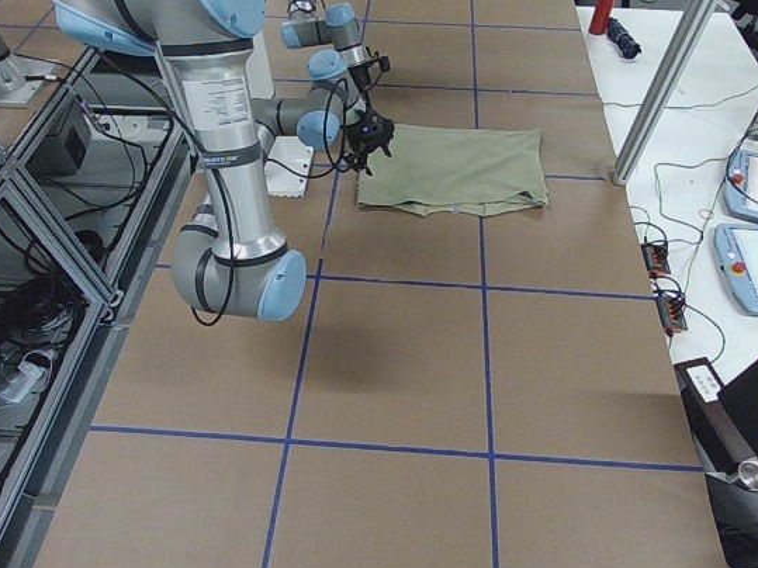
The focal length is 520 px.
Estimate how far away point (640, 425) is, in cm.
103.7
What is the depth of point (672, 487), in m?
0.970
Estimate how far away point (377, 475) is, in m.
0.981
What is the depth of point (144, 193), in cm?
243.1
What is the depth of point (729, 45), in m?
2.058
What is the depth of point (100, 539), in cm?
91.7
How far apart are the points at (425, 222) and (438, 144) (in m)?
0.303
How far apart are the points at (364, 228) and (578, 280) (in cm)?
54.4
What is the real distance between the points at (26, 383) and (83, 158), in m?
1.205
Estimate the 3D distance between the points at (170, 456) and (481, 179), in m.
1.026
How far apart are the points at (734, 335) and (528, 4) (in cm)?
146.5
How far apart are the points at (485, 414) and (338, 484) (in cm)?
32.3
